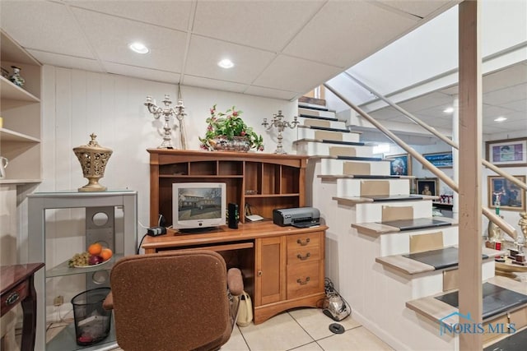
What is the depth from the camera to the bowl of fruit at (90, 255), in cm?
178.8
